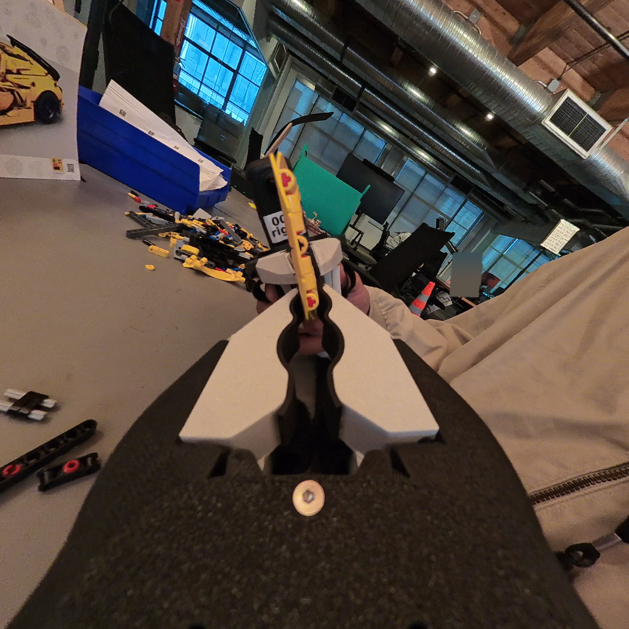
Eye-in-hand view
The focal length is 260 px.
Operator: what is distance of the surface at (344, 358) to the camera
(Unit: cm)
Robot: About 8.7 cm.
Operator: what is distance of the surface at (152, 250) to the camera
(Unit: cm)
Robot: About 35.0 cm.
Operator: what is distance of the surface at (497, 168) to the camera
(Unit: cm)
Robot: About 438.9 cm.
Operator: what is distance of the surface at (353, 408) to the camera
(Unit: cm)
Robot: About 7.1 cm.
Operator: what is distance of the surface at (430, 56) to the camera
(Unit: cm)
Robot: About 292.5 cm.
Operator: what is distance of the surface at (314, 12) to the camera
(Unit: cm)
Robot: About 390.1 cm.
